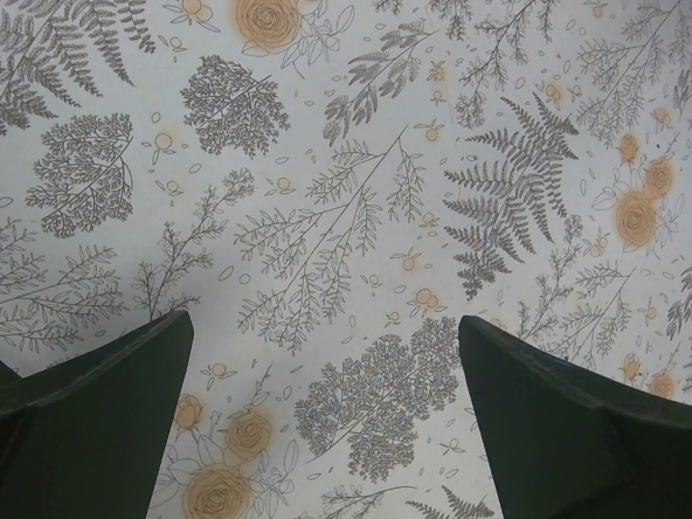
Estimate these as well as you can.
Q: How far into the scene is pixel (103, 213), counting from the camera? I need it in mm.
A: 246
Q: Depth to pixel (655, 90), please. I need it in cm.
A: 37.7
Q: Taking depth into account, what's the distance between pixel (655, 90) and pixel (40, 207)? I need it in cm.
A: 44.7
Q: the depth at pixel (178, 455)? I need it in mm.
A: 257
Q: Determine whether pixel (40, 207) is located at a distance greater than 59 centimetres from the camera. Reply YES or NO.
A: NO
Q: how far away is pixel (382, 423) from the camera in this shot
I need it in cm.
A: 29.9
